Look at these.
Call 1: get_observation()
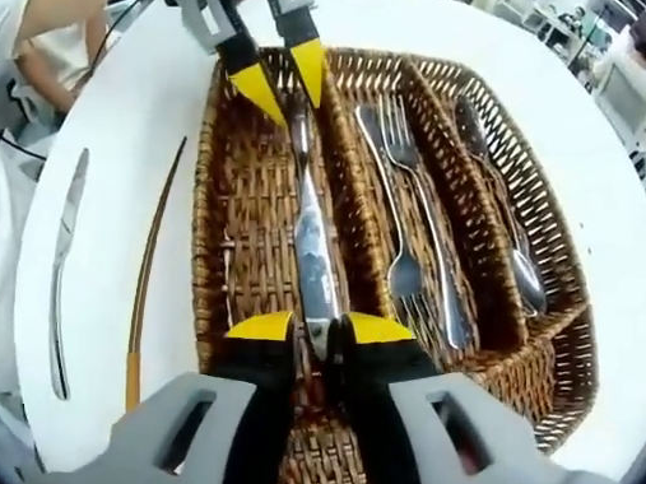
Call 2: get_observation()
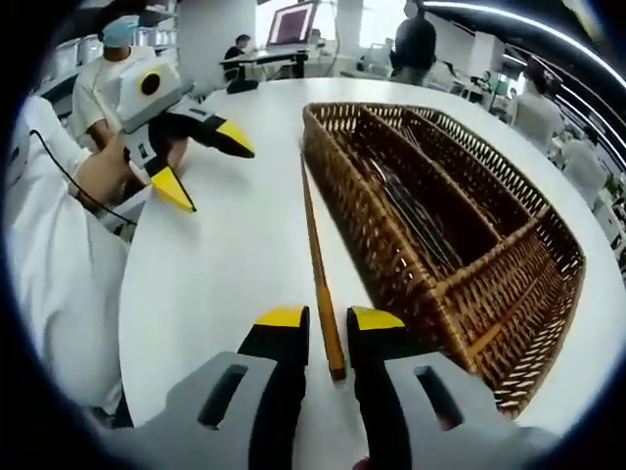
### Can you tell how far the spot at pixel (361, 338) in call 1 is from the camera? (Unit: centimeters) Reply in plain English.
The spot at pixel (361, 338) in call 1 lies at roughly 9.3 centimeters from the camera.

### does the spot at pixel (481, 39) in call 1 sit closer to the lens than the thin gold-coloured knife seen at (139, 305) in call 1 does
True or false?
false

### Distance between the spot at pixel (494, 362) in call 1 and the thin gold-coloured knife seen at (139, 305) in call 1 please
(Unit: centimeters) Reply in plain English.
From the spot at pixel (494, 362) in call 1 to the thin gold-coloured knife seen at (139, 305) in call 1 it is 21.4 centimeters.

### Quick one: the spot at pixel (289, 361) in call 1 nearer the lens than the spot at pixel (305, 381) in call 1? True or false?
true

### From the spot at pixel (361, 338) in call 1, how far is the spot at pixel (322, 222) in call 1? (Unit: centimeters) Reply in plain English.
The vector from the spot at pixel (361, 338) in call 1 to the spot at pixel (322, 222) in call 1 has a length of 8.7 centimeters.

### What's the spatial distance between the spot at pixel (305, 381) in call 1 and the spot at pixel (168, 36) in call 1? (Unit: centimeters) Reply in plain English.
As the crow flies, the spot at pixel (305, 381) in call 1 to the spot at pixel (168, 36) in call 1 is 42.7 centimeters.

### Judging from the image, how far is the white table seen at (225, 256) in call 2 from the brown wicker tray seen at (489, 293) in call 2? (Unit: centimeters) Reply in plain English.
The distance of the white table seen at (225, 256) in call 2 from the brown wicker tray seen at (489, 293) in call 2 is about 21.6 centimeters.

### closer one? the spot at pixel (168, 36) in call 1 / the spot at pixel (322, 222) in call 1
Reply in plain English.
Of the spot at pixel (168, 36) in call 1 and the spot at pixel (322, 222) in call 1, nearest the camera position is the spot at pixel (322, 222) in call 1.

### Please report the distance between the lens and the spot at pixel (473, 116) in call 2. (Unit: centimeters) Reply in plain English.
The estimated depth of the spot at pixel (473, 116) in call 2 from the camera is 54.8 centimeters.

